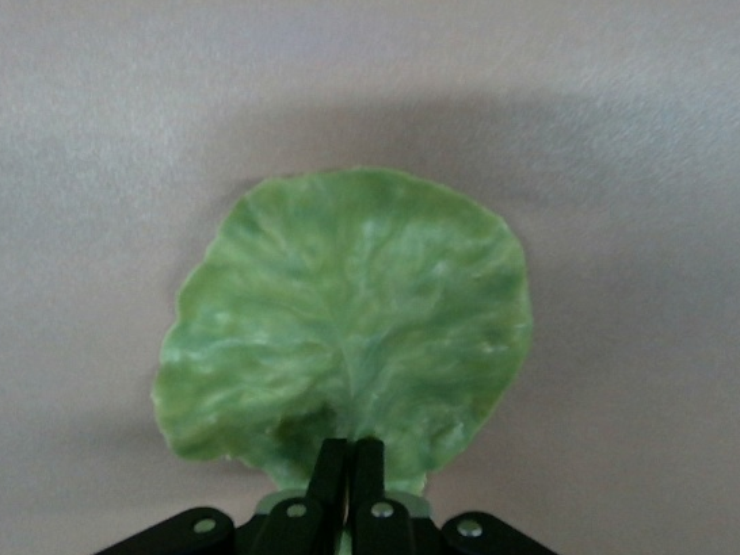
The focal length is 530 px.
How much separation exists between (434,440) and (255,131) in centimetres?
10.6

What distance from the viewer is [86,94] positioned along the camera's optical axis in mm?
143

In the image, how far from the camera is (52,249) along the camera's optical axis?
15.1 centimetres

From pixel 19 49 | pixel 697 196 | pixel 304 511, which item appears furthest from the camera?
pixel 697 196

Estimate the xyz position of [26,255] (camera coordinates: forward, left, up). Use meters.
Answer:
(0.151, 0.098, 0.006)

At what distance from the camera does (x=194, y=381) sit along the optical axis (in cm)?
15.6

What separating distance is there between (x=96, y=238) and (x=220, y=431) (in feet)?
0.218

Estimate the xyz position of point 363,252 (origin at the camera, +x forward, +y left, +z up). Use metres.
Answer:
(0.146, 0.002, 0.007)

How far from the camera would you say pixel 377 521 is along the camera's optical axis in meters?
0.113

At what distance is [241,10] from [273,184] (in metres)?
0.046

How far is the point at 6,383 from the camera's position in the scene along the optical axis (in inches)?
6.28

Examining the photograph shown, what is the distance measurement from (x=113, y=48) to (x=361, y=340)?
103 mm

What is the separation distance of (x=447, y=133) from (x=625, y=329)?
8.7cm

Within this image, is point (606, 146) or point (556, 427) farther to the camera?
point (556, 427)

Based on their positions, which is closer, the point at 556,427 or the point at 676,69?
the point at 676,69

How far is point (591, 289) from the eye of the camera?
6.52 inches

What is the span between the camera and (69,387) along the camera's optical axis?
16.1 cm

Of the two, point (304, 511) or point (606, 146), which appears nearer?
point (304, 511)

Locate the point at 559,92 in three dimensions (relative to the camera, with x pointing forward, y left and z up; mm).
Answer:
(151, -55, 54)

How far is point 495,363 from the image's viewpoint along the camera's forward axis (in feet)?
0.520

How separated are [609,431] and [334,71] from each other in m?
0.148

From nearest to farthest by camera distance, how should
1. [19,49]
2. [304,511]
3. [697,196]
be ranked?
[304,511], [19,49], [697,196]

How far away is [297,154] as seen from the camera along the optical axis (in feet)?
0.492
